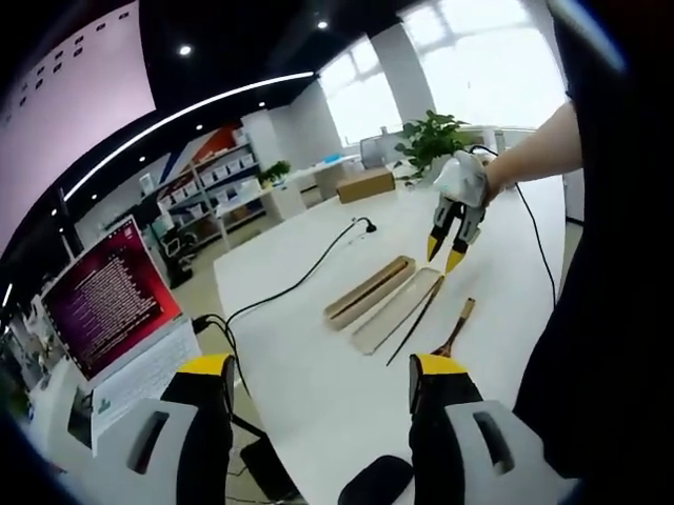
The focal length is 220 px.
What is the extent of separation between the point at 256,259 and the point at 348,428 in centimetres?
73.1

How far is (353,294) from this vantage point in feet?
1.503

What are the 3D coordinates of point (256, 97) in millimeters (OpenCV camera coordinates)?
(-1769, -3776, 4161)

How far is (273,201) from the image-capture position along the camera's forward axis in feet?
9.825

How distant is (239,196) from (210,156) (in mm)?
2421

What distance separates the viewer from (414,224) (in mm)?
682

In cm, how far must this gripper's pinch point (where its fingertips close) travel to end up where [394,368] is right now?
23.9

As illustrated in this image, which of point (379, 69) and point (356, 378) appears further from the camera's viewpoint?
point (379, 69)

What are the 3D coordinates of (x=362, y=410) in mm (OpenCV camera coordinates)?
(46, 221, 255)

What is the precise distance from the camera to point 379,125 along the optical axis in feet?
10.565

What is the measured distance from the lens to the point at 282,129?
205.84 inches

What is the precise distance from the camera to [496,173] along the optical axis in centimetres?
26.8

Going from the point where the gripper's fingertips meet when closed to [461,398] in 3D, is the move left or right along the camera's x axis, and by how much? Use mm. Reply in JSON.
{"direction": "right", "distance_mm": 54}

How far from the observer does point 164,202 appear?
169.28 inches

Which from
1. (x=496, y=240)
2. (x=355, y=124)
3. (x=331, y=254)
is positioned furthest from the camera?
(x=355, y=124)

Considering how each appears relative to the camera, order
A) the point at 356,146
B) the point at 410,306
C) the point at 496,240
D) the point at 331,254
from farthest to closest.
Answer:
the point at 356,146 > the point at 331,254 > the point at 496,240 > the point at 410,306

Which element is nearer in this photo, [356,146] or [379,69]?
[379,69]

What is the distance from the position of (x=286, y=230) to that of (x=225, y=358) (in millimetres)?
957

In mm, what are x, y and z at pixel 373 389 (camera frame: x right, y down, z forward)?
(64, 200, 280)

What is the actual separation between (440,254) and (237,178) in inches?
214.96

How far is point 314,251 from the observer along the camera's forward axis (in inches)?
29.23

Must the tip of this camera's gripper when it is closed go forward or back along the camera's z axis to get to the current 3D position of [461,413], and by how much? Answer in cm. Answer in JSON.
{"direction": "back", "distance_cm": 7.4}

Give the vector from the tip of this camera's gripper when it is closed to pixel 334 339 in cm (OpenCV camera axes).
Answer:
(1.1, 10.9, 27.1)

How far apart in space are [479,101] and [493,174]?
257.6 cm

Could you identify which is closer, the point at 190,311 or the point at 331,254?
the point at 331,254

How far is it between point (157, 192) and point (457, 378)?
6214 mm

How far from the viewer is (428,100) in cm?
206.9
